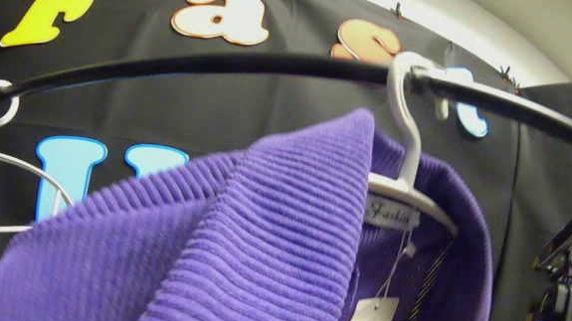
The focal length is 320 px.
Quick sanity check: the purple ribbed sweater at <193, 299> more than 0.03 metres out from the camera?
A: No
B: Yes
Answer:
B: Yes
Can you measure pixel <327, 299> to the purple ribbed sweater at <193, 299>?
A: 0.038 metres
B: 0.077 metres
Answer:
A: 0.038 metres
If you measured straight from the black rail at <225, 67> to pixel <449, 124> with a ruler, what would you get?
A: 0.825 metres
B: 0.505 metres
Answer:
A: 0.825 metres
In this picture, how far from the camera is the black rail at <225, 67>?
A: 0.192 metres
B: 0.378 metres
Answer:
A: 0.192 metres
For this image, determine the depth of pixel <36, 210>.
A: 0.505 metres
B: 1.095 metres
C: 5.151 metres
D: 2.375 metres
Answer:
A: 0.505 metres
